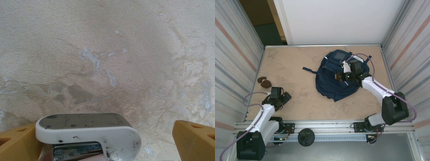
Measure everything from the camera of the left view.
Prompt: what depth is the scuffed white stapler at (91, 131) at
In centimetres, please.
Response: 7.2 cm

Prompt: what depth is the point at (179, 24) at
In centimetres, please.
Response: 11.4 cm

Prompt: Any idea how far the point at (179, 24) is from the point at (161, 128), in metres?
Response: 0.094 m

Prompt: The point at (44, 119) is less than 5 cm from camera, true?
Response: no

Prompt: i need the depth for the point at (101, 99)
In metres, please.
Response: 0.103 m

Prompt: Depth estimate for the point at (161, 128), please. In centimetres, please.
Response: 11.9 cm

